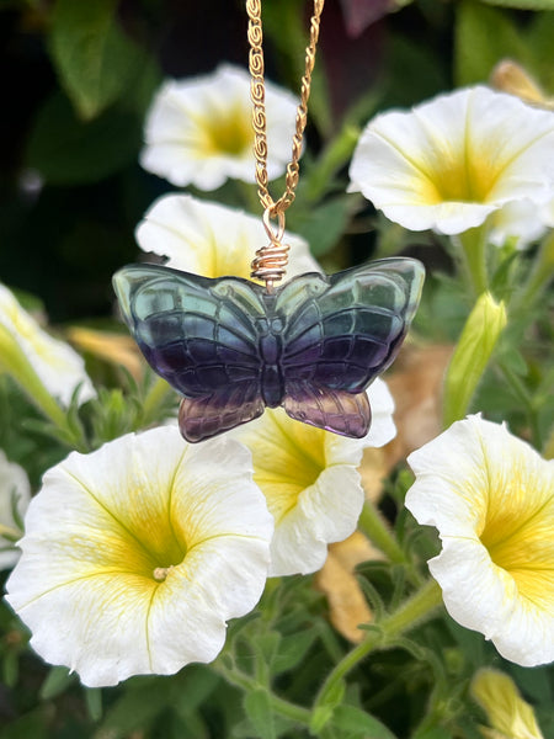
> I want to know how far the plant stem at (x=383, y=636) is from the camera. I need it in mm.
228mm
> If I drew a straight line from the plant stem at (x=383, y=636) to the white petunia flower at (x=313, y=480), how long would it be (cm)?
3cm
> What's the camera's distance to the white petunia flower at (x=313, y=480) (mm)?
224mm
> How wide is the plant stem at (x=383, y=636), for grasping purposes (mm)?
4mm
